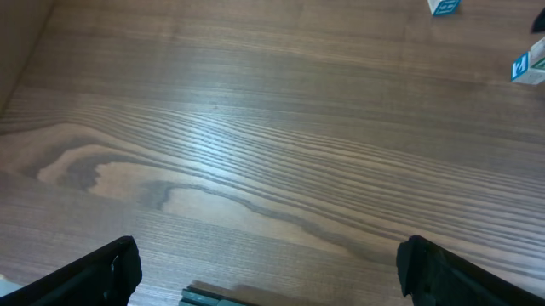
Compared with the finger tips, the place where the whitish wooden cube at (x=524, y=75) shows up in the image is higher.
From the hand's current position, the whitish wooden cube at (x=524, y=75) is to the right.
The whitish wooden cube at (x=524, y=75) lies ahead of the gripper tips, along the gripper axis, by 29.9 centimetres.
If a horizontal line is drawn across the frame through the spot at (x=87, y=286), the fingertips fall above it.
